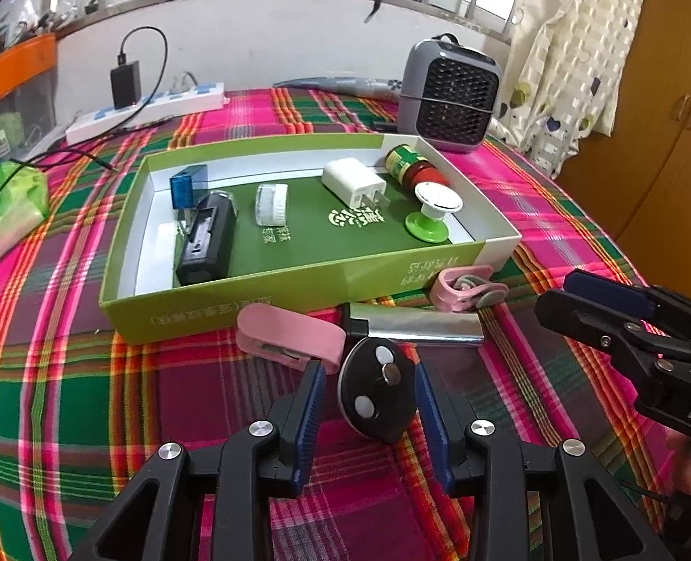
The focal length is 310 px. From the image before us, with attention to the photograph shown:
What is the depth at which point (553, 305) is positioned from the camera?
0.116 meters

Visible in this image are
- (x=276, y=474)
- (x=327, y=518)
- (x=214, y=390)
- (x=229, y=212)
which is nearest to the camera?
(x=276, y=474)

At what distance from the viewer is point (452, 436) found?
7.1 centimetres

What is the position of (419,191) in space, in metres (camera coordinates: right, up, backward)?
(0.048, 0.059, -0.195)

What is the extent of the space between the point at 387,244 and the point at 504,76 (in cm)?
67.6

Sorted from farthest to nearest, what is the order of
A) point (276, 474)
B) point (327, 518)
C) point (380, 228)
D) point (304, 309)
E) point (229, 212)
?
point (380, 228) → point (229, 212) → point (304, 309) → point (327, 518) → point (276, 474)

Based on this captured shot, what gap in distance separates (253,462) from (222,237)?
0.126m

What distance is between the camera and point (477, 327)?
0.155 m

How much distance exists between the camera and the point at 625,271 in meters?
0.244

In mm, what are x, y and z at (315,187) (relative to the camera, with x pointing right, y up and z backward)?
(-24, 73, -237)

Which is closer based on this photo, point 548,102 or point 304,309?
point 304,309

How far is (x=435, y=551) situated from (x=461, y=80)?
1.260 feet

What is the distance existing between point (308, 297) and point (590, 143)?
1100mm

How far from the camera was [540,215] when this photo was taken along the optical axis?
0.909 ft

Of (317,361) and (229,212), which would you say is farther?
(229,212)

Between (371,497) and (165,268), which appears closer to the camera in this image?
(371,497)

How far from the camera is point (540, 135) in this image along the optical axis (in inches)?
29.43

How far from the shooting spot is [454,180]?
230 mm

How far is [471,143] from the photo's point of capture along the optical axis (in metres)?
0.324

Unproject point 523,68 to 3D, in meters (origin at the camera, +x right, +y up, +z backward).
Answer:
(0.383, 0.481, -0.488)

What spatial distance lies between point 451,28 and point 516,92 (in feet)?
0.753

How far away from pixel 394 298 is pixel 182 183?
0.147 meters

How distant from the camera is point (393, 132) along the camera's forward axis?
1.140ft
